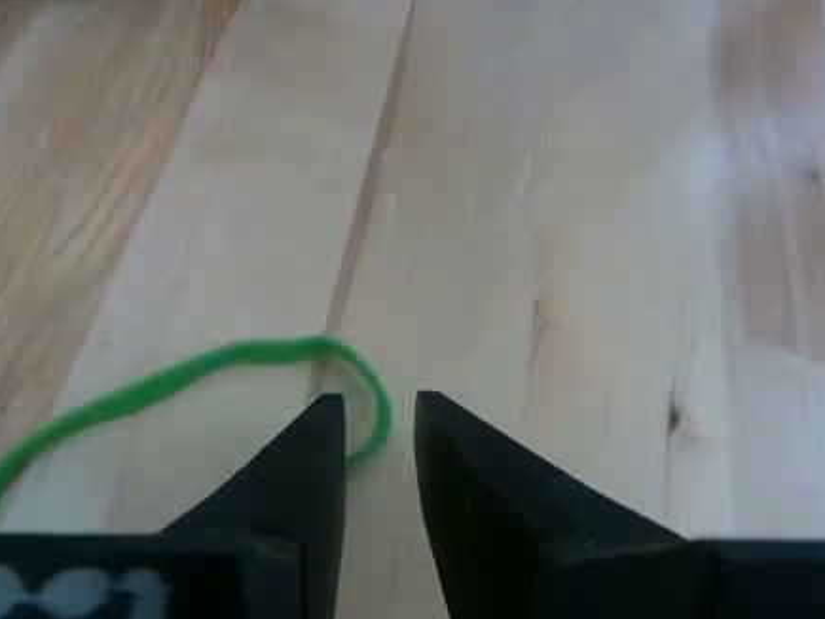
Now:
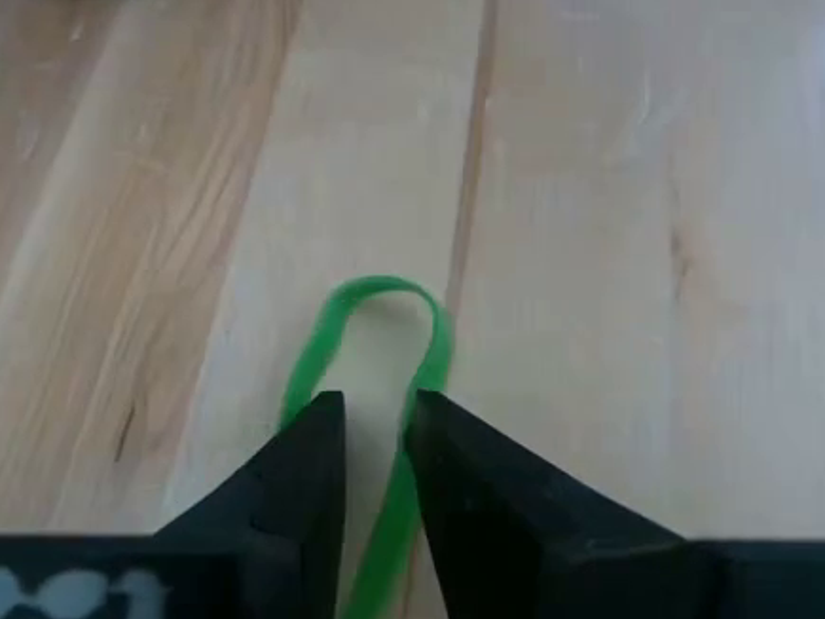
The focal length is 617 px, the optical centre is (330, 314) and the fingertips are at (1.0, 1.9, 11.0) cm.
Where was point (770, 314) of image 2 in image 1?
[611, 379]
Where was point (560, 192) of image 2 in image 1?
[441, 247]
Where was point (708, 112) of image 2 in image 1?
[577, 199]
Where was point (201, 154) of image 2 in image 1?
[100, 169]
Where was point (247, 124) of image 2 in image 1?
[150, 146]
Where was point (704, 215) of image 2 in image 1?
[562, 284]
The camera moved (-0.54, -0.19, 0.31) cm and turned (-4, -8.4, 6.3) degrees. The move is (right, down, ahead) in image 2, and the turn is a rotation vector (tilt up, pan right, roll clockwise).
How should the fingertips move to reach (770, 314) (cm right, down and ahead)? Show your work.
Same point in image 1: (611, 379)
Lens distortion: small, but the shift is too small to rely on once the turn is undone
Depth by eye ≈ 10.4 cm
Right of the camera = (x − centre x) × depth ÷ focal length = (770 − 330) × 10.4 ÷ 617 = 7.4 cm
Down from the camera = (y − centre y) × depth ÷ focal length = (314 − 314) × 10.4 ÷ 617 = 0.0 cm
From the fingertips = (right, down, depth) − fingertips = (7.4, 0.0, 10.4) − (1.0, 1.9, 11.0) = (6.4, -1.9, -0.6) cm
Is that point where the fingertips would close? no
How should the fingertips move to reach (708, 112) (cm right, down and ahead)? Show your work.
Same point in image 1: (577, 199)
Lens distortion: small, but the shift is too small to rely on once the turn is undone
Depth by eye ≈ 12.3 cm
Right of the camera = (x − centre x) × depth ÷ focal length = (708 − 330) × 12.3 ÷ 617 = 7.5 cm
Down from the camera = (y − centre y) × depth ÷ focal length = (112 − 314) × 12.3 ÷ 617 = -4.0 cm
From the fingertips = (right, down, depth) − fingertips = (7.5, -4.0, 12.3) − (1.0, 1.9, 11.0) = (6.5, -5.9, 1.3) cm
Is that point where the fingertips would close? no
